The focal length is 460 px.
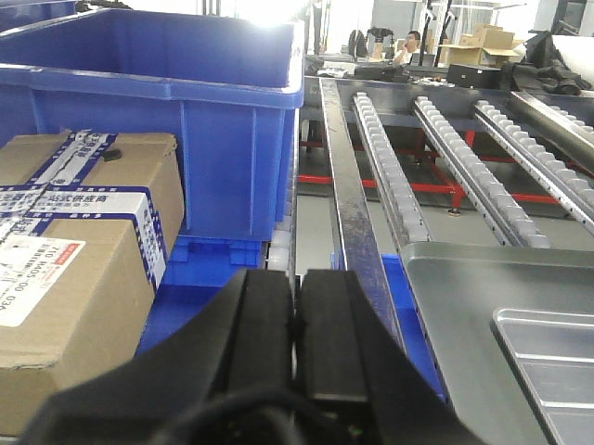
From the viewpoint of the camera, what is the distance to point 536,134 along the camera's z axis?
3.422 feet

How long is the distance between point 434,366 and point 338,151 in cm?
45.3

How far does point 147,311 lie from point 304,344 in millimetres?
318

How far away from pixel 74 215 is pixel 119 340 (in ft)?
0.313

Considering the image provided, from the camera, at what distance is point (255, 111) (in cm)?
42.2

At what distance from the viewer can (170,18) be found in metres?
0.794

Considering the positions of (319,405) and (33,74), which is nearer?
(319,405)

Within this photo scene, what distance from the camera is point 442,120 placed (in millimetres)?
1032

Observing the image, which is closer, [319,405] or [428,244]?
[319,405]

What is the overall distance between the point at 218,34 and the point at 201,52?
4.4 cm

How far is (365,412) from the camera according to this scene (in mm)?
68

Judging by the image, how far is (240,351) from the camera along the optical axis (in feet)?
0.276

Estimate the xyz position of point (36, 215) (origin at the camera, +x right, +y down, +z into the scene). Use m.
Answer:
(-0.181, 0.010, 0.334)

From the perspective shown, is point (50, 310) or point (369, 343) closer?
point (369, 343)

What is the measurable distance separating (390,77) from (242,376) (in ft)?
4.561

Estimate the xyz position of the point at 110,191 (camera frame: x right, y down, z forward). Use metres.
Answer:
(-0.137, -0.008, 0.360)

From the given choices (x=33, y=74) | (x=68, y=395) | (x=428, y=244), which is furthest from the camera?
(x=428, y=244)

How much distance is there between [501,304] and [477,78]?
1.110m

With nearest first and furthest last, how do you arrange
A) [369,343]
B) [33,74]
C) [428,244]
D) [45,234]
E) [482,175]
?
[369,343] → [45,234] → [33,74] → [428,244] → [482,175]

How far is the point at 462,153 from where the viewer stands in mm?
825

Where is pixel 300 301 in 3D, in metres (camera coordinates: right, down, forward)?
(0.003, 0.022, 0.101)

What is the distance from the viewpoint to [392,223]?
60.4 cm

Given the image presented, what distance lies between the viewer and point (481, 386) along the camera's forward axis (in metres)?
0.339
